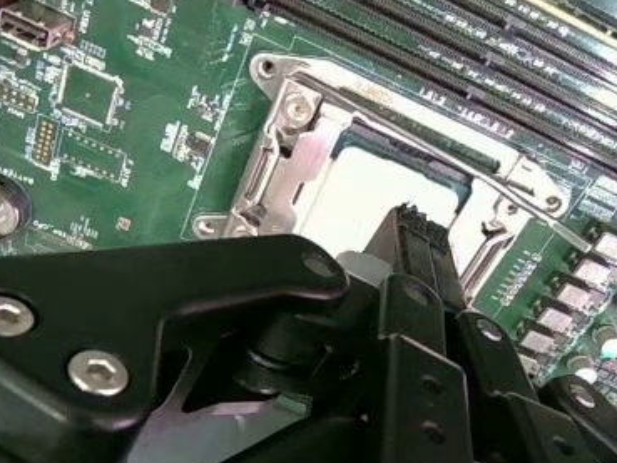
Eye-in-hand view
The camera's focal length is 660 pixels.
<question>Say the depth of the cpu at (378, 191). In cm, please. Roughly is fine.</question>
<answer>20</answer>
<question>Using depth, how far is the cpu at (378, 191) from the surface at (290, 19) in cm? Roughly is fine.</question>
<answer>5</answer>
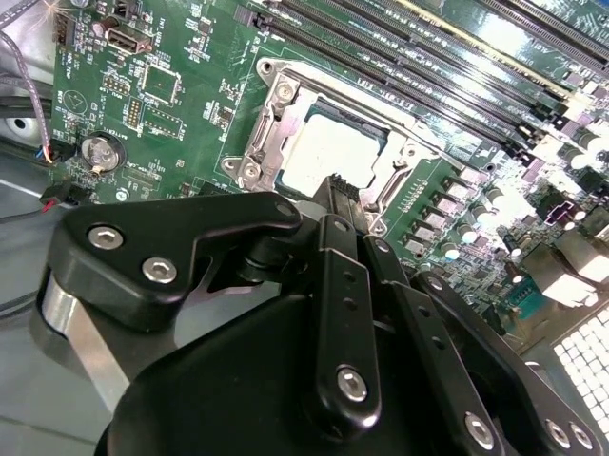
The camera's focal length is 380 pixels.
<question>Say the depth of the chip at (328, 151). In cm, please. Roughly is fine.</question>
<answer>19</answer>
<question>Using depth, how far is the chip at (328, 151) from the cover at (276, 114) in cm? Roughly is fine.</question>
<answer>3</answer>
